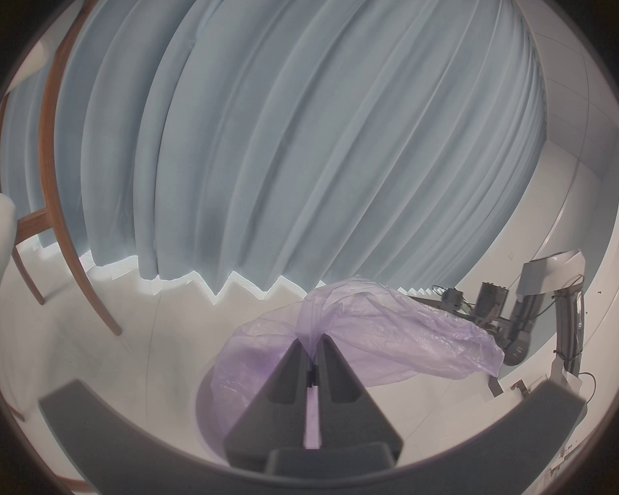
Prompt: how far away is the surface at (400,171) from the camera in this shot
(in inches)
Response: The depth is 22.6 inches.

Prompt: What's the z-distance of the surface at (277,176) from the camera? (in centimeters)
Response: It's 47.1 centimeters away.

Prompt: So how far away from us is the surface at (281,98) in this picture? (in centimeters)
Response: Close to 29.6 centimeters.

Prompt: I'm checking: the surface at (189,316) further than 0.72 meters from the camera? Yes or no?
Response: no

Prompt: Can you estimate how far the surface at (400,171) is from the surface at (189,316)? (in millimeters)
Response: Straight line: 901 millimeters.

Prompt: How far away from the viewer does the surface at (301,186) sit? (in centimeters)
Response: It's 46.2 centimeters away.

